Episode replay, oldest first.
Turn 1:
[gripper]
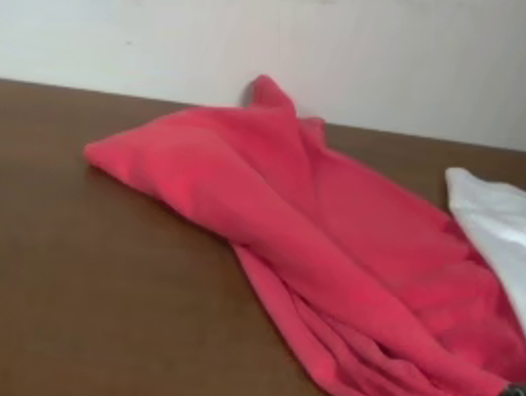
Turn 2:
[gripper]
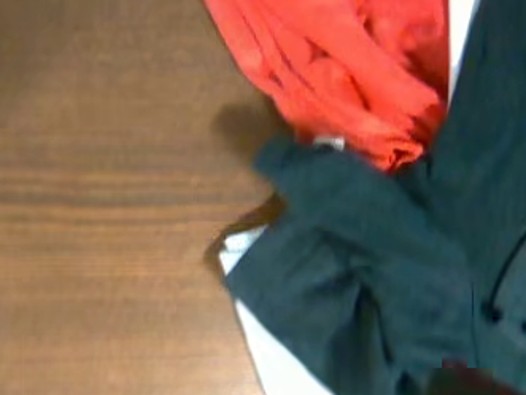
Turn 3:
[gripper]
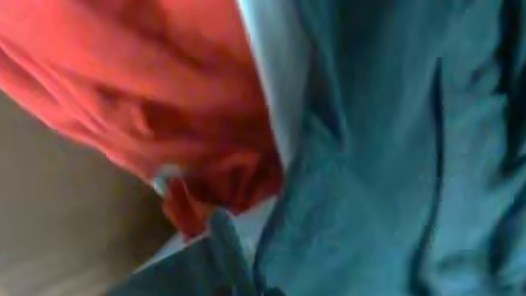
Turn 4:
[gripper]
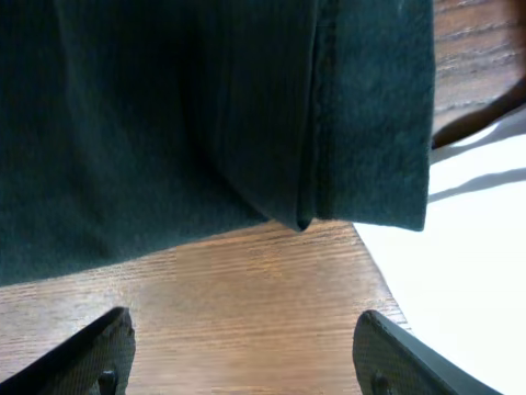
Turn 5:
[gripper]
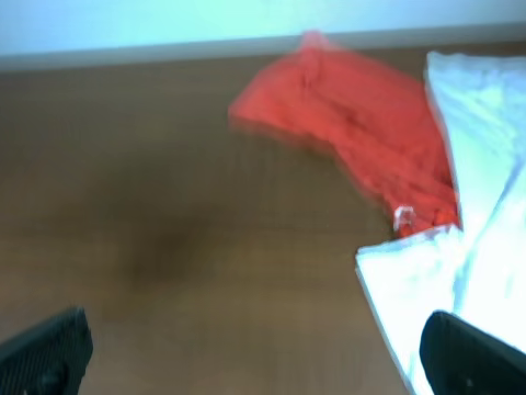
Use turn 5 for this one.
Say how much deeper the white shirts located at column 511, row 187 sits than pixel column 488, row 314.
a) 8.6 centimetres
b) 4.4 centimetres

a

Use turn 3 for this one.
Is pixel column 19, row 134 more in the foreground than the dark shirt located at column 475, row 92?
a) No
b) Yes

b

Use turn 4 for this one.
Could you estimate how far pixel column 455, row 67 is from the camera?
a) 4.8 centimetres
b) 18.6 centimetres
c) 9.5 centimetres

c

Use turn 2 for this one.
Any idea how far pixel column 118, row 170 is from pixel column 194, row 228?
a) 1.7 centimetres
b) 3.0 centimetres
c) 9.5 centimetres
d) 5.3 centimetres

d

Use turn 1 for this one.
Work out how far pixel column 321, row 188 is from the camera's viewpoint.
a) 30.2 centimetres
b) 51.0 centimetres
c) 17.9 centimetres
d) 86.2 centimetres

b

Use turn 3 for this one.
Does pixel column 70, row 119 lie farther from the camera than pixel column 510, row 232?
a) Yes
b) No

b

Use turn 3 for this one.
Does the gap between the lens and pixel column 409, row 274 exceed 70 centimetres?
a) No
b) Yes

a

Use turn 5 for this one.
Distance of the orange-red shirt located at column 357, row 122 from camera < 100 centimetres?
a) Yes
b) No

a

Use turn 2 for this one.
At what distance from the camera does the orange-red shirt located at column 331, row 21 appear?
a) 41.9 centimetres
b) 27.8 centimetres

b

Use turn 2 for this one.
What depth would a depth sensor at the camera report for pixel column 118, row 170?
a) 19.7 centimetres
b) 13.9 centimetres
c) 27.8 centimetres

c

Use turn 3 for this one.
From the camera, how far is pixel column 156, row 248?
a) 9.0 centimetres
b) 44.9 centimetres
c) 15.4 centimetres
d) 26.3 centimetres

d

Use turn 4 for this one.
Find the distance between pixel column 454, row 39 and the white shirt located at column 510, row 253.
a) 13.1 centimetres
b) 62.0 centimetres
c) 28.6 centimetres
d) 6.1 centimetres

d

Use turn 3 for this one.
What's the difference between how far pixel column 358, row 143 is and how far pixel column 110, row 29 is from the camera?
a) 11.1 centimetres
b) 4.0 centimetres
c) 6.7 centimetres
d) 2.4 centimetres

b

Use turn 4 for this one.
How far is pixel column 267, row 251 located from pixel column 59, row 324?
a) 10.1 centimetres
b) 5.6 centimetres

a

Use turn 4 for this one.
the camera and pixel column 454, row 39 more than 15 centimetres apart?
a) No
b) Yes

a

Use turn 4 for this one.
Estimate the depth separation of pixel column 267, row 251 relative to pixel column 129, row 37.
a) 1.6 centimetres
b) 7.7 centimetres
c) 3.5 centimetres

c

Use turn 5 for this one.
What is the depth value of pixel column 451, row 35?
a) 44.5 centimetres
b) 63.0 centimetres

b

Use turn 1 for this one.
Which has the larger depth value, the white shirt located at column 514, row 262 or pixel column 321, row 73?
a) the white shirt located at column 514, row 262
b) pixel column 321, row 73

b

